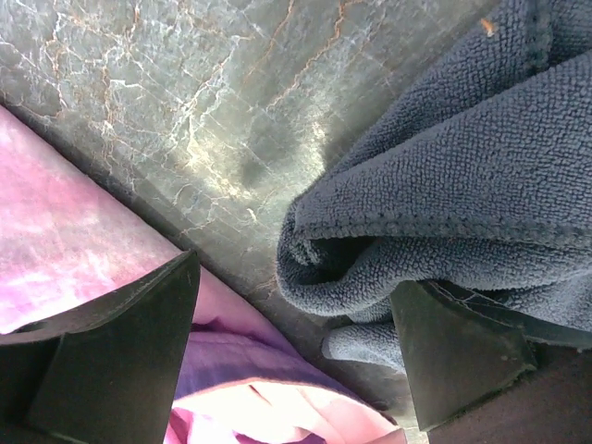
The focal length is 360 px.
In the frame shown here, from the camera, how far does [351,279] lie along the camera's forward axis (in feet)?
0.419

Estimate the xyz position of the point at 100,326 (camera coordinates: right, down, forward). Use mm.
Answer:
(-41, 22, 75)

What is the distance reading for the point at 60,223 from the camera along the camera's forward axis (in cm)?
16.1

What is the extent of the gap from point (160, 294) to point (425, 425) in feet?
0.287

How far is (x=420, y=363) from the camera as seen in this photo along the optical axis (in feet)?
0.359

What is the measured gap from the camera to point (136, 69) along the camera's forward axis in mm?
131

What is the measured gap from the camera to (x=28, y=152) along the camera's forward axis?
15.7cm

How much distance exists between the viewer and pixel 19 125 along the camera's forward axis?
0.158m

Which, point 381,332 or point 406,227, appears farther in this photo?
point 381,332

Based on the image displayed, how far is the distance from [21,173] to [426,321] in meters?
0.174

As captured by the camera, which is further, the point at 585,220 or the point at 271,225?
the point at 271,225

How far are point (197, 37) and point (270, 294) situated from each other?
0.435 ft

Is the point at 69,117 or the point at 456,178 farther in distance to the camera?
the point at 69,117

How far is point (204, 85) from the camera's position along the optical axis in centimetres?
12.8

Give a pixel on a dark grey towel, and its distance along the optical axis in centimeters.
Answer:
[444, 185], 9.4 centimeters

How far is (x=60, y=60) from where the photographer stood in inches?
5.38

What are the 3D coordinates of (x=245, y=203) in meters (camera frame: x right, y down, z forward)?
(-0.022, -0.009, 0.161)

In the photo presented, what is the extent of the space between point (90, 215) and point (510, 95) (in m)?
0.167
